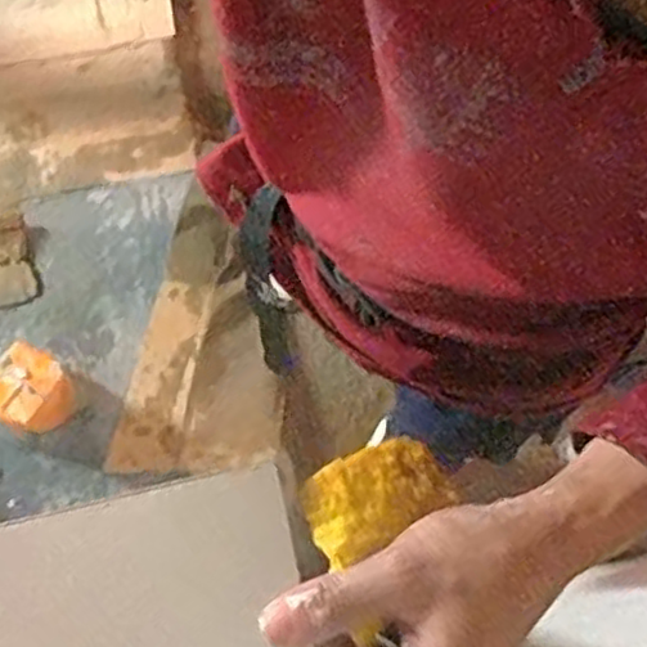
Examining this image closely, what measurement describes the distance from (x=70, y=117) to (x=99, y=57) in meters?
0.131

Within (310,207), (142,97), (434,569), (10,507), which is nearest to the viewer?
(434,569)

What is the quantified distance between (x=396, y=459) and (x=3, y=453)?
3.434ft

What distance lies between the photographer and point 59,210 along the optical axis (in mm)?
1424

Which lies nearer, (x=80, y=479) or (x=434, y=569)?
(x=434, y=569)

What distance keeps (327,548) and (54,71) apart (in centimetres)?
135.2

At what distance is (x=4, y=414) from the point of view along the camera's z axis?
3.853 feet

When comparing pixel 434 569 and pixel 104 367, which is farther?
pixel 104 367

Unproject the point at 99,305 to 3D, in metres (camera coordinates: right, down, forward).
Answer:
(-0.358, -0.029, 1.365)

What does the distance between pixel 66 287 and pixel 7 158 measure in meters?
0.277

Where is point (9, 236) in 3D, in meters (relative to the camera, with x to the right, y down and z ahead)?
(-0.514, -0.143, 1.397)

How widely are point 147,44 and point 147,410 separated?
0.670 m

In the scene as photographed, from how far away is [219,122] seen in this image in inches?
55.41

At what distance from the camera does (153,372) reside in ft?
4.408

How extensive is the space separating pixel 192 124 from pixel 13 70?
0.344 metres

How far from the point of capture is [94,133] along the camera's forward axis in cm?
147.7

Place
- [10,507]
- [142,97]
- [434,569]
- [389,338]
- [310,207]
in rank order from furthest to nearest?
[142,97]
[10,507]
[389,338]
[310,207]
[434,569]

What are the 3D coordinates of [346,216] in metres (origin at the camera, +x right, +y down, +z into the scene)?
(0.012, -0.053, 0.424)

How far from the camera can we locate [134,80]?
1509mm

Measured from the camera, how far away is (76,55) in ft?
4.986

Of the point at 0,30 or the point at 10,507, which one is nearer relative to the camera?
the point at 10,507

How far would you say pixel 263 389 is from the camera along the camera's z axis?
134.8 cm

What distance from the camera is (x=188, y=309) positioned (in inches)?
54.13
